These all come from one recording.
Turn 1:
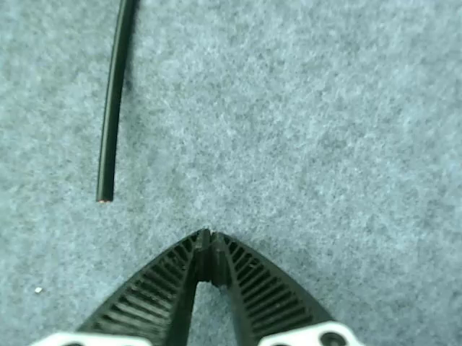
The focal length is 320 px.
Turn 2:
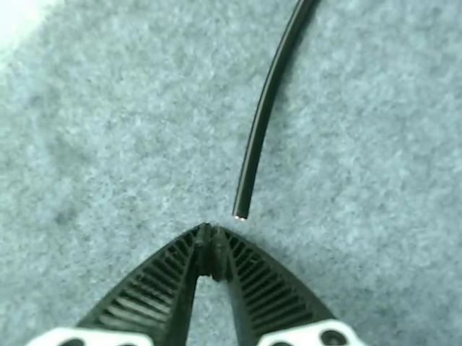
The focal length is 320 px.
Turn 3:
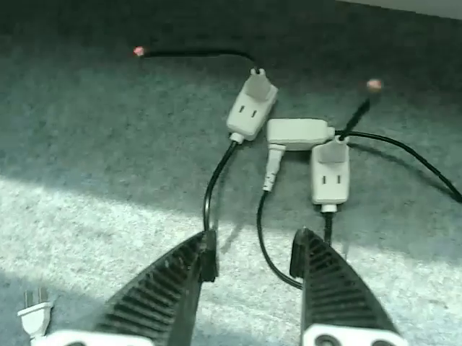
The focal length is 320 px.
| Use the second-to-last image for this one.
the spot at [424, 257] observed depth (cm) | 12 |
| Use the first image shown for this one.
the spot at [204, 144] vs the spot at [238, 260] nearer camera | spot at [238, 260] |
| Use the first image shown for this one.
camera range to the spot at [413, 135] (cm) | 13 |
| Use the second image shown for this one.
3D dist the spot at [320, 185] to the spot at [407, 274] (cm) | 5 |
